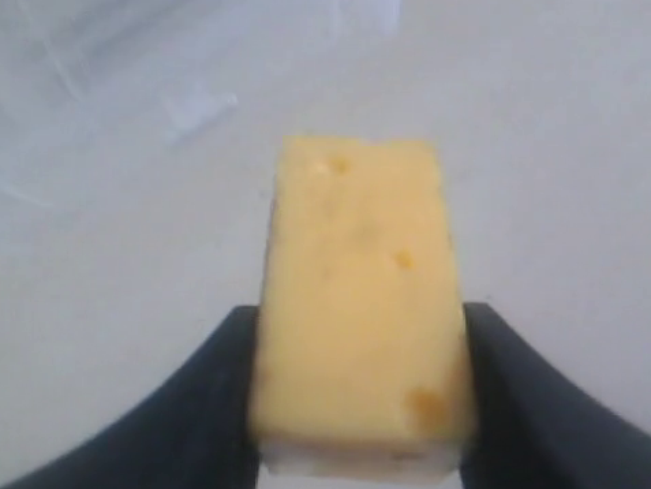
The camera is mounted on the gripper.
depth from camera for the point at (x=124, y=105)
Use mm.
Somewhere near 396 mm.
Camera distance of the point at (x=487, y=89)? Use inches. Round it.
It's 16 in away.
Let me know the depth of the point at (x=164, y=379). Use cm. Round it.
The point at (x=164, y=379) sits about 38 cm away.
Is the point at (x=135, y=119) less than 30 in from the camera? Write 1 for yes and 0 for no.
1
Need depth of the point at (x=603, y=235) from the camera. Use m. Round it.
It's roughly 0.37 m from the lens.
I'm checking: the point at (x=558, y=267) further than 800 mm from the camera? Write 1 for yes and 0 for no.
0
